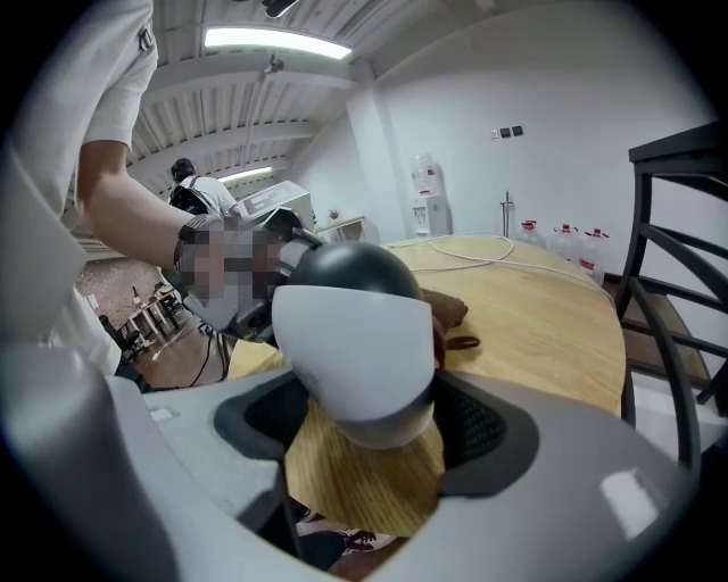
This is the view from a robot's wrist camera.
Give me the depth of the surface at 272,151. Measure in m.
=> It's 3.120 m away.
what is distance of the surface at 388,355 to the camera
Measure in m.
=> 0.060 m.
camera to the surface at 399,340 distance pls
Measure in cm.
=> That's 6.2 cm.
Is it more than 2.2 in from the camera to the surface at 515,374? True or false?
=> true
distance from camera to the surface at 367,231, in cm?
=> 291.4 cm.
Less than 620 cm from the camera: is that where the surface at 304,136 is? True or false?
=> true
